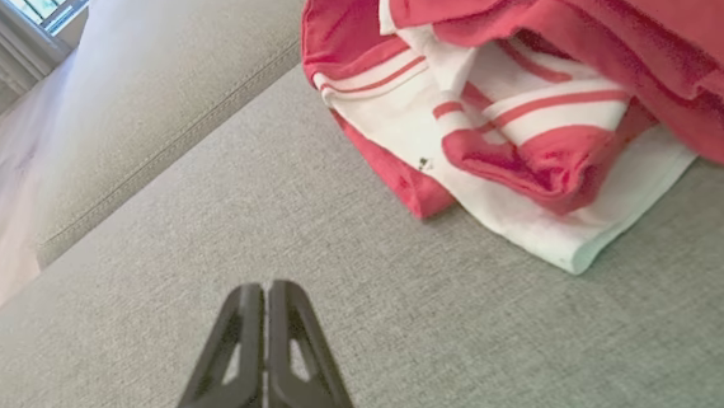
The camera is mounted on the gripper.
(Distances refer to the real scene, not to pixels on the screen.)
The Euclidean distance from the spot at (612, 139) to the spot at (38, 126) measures two hundred eighty-six centimetres.
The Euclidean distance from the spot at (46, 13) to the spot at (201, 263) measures three hundred seventy-seven centimetres.
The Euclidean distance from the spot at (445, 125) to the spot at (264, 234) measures ten centimetres.
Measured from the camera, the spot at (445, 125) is nineteen centimetres away.
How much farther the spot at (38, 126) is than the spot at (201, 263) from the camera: two hundred thirty-three centimetres.
